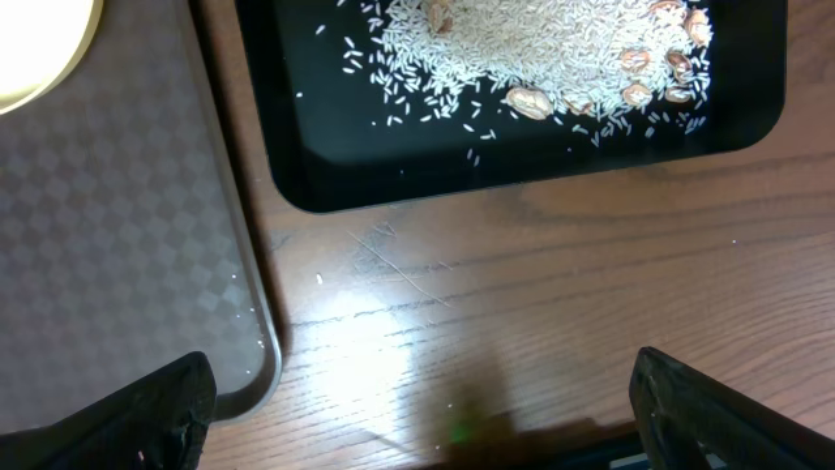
Specify the displacement of the fingertips to the black tray at x=349, y=163, resolved along the gripper's left-right, up-down and forward-back axes. Answer: Move 1.6 in left, 0.1 in up and 7.2 in forward.
Which way and how far, horizontally and vertically, to line the fingers up with the yellow plate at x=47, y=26? Answer: Translate 8.2 in left and 3.1 in up.
In the direction the gripper is pointing, how far off is the yellow plate? Answer: Roughly 7.5 in ahead of the tips.
